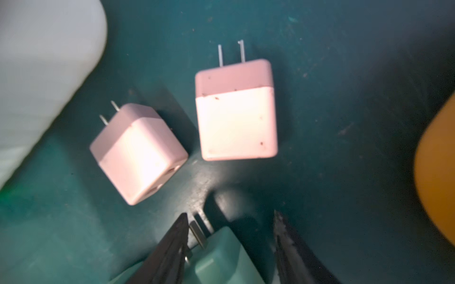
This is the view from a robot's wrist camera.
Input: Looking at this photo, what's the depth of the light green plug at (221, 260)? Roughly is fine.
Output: 8 centimetres.
